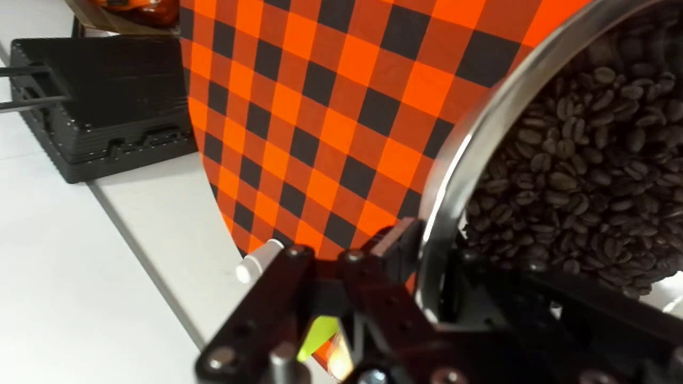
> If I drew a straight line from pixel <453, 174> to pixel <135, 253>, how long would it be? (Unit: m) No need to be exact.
1.5m
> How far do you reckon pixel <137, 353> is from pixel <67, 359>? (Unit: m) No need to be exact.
0.2m
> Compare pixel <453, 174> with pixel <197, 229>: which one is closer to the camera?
pixel <453, 174>
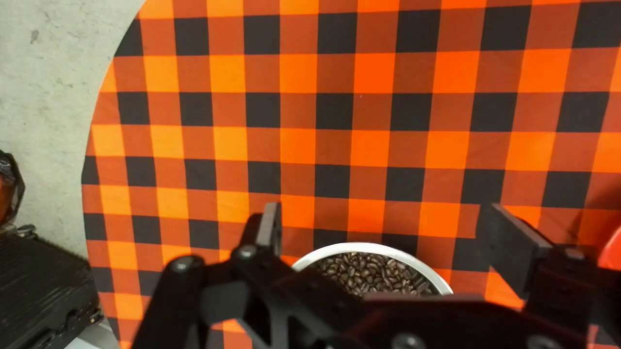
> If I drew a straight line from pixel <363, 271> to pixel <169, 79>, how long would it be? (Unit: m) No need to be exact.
0.3m
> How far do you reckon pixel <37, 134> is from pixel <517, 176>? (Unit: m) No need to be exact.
1.6m
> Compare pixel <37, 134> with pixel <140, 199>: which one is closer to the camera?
pixel <140, 199>
